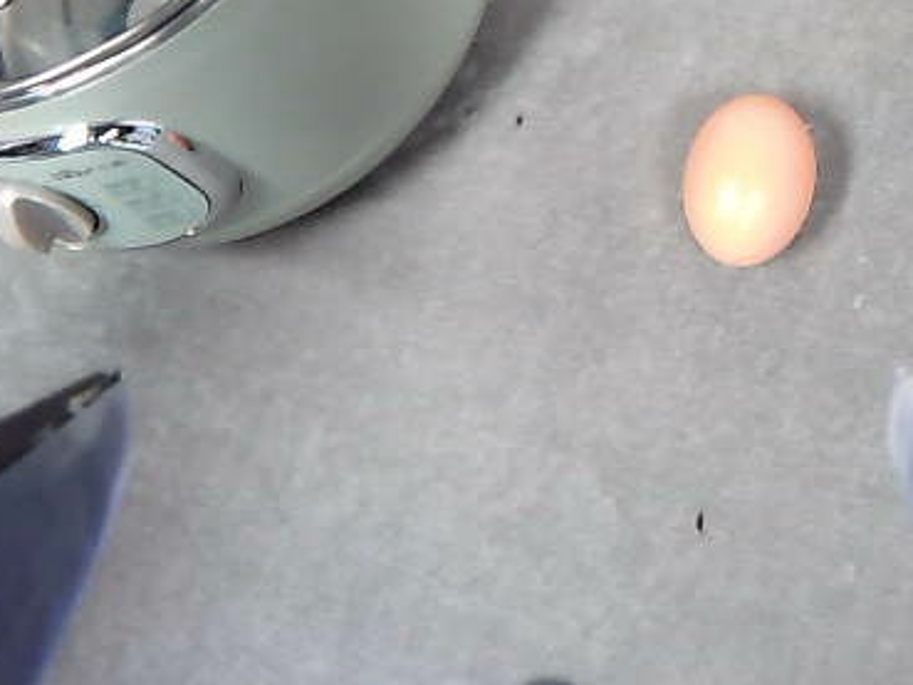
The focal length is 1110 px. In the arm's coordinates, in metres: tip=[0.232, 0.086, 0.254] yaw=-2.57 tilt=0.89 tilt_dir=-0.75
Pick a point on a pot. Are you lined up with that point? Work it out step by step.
Pot: at (345, 68)
Spot straight below the gripper: (757, 624)
Gap right in the picture ≈ -0.114 m
Gap up in the picture ≈ 0.167 m
Picture right, in the arm's axes = (cos(yaw), sin(yaw)) = (cos(-2.57), sin(-2.57)) = (-0.841, -0.541)
Picture up, in the arm's axes = (-sin(yaw), cos(yaw)) = (0.541, -0.841)
Move = gap right * picture right + gap up * picture up = -0.114 * (-0.841, -0.541) + 0.167 * (0.541, -0.841) = (0.186, -0.079) m
New position = tip + move = (0.232, 0.086) + (0.186, -0.079) = (0.418, 0.007) m
Length of the move = sqrt(0.186^2 + (-0.079)^2) = 0.202 m
Lined up (within 0.02 m)? 0.202 >= 0.02, so no
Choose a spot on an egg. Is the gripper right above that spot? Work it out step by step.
Egg: at (745, 179)
Spot straight below the gripper: (757, 624)
Gap right in the picture ≈ 0.012 m
Gap up in the picture ≈ 0.128 m
Picture right, in the arm's axes = (cos(yaw), sin(yaw)) = (cos(-2.57), sin(-2.57)) = (-0.841, -0.541)
Picture up, in the arm's axes = (-sin(yaw), cos(yaw)) = (0.541, -0.841)
Move = gap right * picture right + gap up * picture up = 0.012 * (-0.841, -0.541) + 0.128 * (0.541, -0.841) = (0.059, -0.114) m
New position = tip + move = (0.232, 0.086) + (0.059, -0.114) = (0.291, -0.028) m
Length of the move = sqrt(0.059^2 + (-0.114)^2) = 0.128 m
Lined up (within 0.02 m)? 0.128 >= 0.02, so no
